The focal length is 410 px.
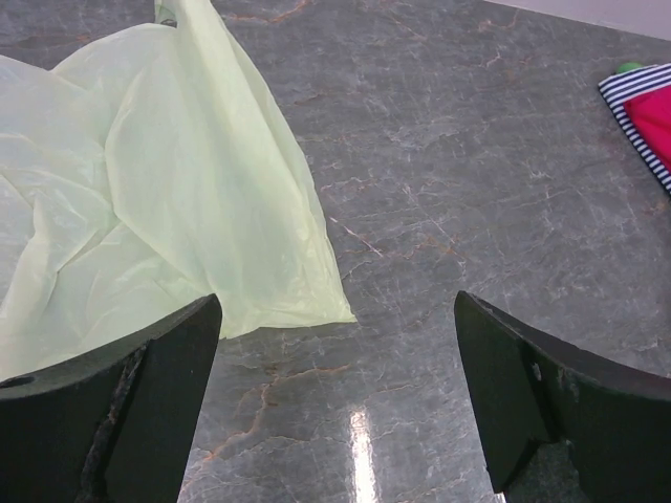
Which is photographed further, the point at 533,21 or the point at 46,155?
the point at 533,21

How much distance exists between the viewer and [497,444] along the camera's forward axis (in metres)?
0.109

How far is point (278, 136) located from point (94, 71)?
0.589 feet

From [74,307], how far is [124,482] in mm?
280

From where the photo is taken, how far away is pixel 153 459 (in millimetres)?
97

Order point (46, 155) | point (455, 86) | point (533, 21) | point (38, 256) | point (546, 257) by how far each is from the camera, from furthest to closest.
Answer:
point (533, 21)
point (455, 86)
point (546, 257)
point (46, 155)
point (38, 256)

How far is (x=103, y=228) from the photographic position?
0.340m

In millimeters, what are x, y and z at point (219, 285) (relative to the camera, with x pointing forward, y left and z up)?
(310, 92, -25)

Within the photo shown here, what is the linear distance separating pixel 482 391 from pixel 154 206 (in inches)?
11.94

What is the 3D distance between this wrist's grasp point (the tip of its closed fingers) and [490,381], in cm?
5.8

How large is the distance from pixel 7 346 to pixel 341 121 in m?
0.368

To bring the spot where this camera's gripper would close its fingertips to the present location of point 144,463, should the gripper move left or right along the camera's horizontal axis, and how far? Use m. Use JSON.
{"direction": "left", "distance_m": 0.043}

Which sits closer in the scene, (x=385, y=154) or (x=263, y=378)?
(x=263, y=378)

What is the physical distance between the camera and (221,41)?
386mm

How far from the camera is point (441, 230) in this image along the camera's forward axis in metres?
0.457

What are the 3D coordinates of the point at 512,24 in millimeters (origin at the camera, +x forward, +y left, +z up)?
(616, -259, 346)

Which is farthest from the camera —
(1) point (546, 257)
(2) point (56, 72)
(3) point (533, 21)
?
(3) point (533, 21)

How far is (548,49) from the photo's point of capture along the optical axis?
24.40 inches

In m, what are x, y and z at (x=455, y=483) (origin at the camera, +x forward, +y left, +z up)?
(0.369, -0.103, -0.209)

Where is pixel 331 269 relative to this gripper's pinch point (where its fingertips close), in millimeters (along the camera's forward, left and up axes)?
(207, 7, 4)

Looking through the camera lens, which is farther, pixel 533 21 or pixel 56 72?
pixel 533 21

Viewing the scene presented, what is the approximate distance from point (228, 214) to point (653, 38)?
81.6cm

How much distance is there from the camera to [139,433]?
0.090 m

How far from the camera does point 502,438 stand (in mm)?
105

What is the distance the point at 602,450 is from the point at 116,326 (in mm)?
330

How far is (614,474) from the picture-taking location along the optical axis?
64 millimetres

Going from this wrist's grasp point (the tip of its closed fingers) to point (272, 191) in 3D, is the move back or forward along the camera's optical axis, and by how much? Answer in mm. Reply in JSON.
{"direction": "forward", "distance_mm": 209}
